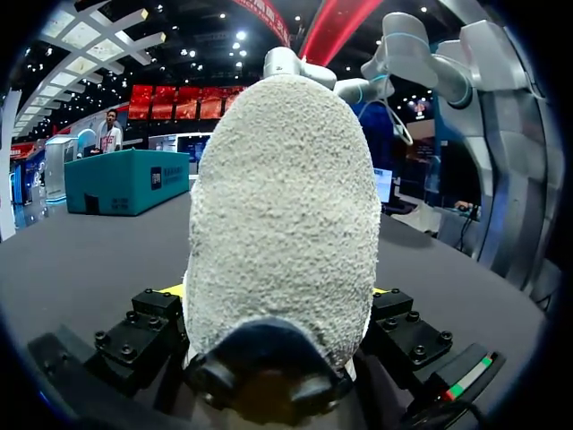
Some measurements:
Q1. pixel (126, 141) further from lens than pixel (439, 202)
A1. Yes.

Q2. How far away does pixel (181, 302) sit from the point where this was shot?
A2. 0.07 m.

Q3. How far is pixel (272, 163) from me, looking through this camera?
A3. 0.05 m.

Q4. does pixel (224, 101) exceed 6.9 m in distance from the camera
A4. No.

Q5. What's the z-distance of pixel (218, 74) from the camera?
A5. 4.38 m.

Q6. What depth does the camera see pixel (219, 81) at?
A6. 4.53 m.

